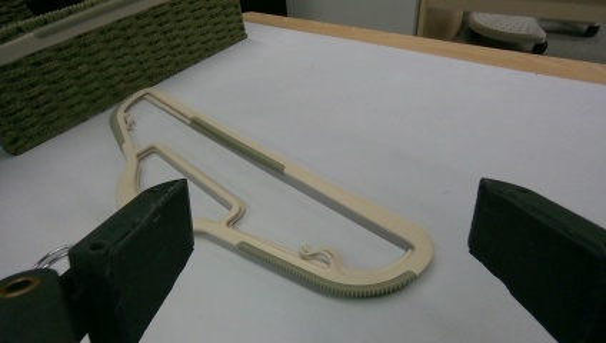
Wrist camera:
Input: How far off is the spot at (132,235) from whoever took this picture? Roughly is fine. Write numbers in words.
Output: Six centimetres.
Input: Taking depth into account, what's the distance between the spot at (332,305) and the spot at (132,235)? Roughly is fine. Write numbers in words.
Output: Fifteen centimetres.
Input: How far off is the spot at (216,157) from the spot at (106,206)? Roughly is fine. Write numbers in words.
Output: Eleven centimetres.
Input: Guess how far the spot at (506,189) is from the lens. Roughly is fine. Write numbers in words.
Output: Nine centimetres.
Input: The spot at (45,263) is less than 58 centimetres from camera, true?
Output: Yes.
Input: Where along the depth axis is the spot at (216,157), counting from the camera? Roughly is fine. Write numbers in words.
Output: Thirty-one centimetres.
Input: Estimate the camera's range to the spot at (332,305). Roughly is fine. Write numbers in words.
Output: Nineteen centimetres.
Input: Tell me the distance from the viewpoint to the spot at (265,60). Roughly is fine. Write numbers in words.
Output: Forty-six centimetres.
